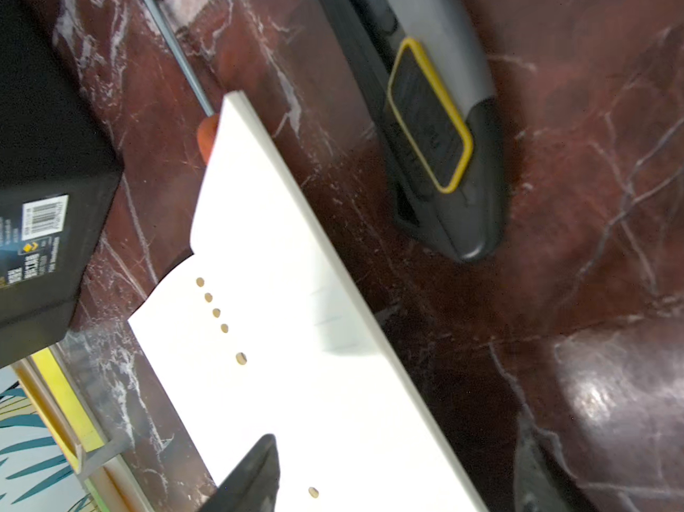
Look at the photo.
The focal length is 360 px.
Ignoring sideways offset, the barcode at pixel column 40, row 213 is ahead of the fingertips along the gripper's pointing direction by 12.5 cm.
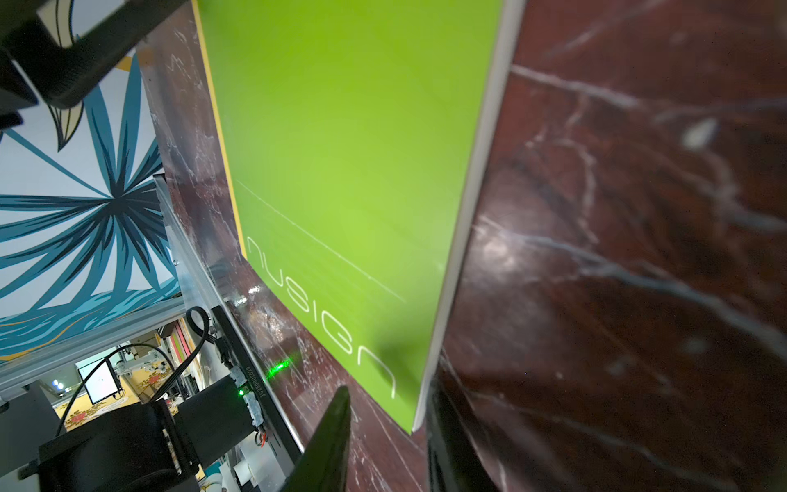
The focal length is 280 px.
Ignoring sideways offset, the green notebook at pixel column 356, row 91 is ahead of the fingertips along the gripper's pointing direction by 2.0 cm.
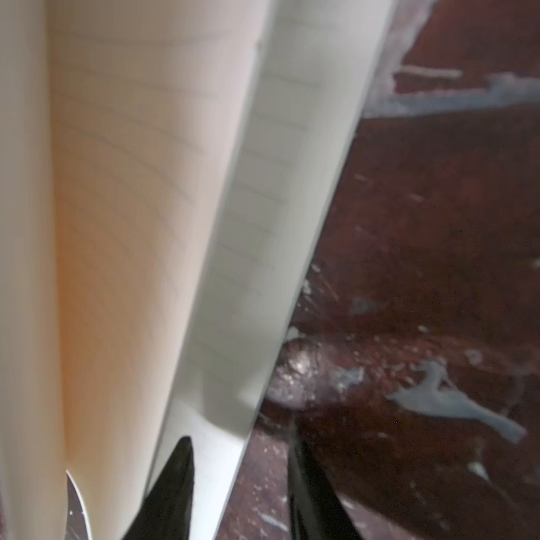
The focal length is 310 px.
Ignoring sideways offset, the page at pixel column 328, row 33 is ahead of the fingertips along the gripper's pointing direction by 1.9 cm.
